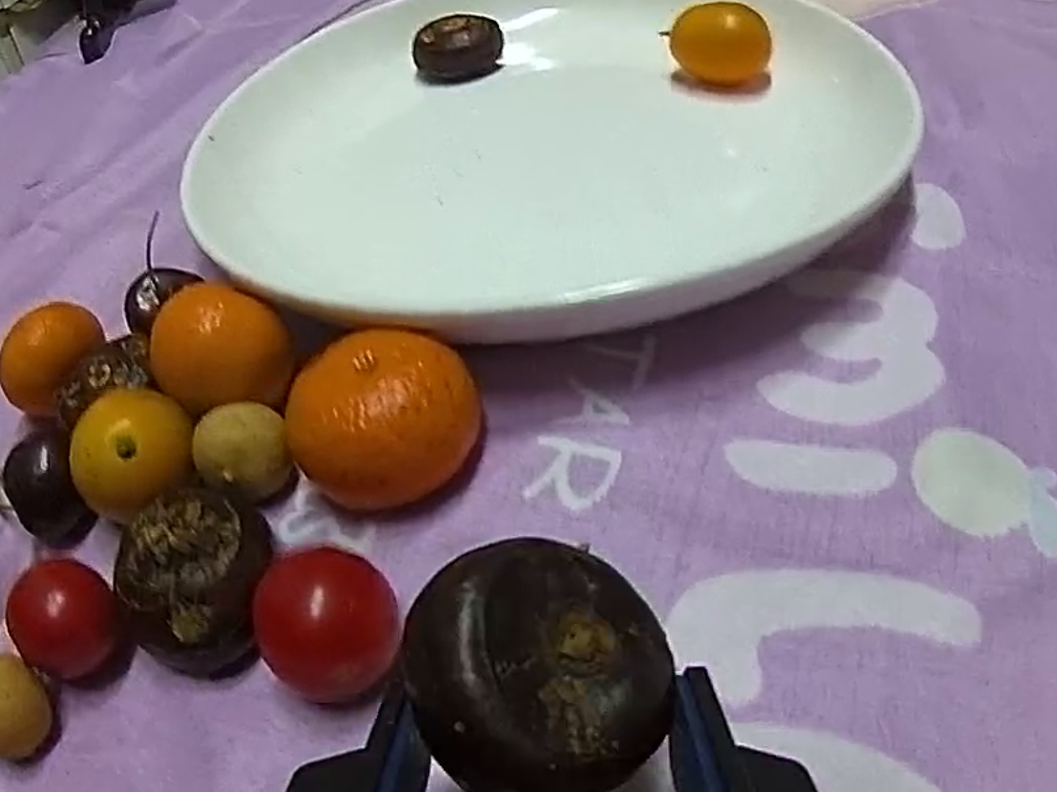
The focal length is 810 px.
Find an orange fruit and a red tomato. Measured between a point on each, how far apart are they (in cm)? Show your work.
Orange fruit: at (386, 417), depth ≈ 17.1 cm
Red tomato: at (321, 606), depth ≈ 14.8 cm
Difference across the image ≈ 3.8 cm
Depth difference = 17.1 − 14.8 = 2.3 cm
Total distance = √(difference across the image² + depth difference²) = √(3.8² + 2.3²) = 4.4 cm
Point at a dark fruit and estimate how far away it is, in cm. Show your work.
Location: (540, 671)
Opposite edges: (413, 708), (663, 634)
Apparent span = √((663 − 413)² + (708 − 634)²) = 261 px
Real span ≈ 3.7 cm
Distance from the camera = focal length × real span ÷ apparent span = 810 × 3.7 ÷ 261 = 11.5 cm
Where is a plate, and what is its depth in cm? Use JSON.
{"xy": [577, 191], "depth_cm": 25.1}
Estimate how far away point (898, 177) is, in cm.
19.5
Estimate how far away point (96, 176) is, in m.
0.324
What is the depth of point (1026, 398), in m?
0.183
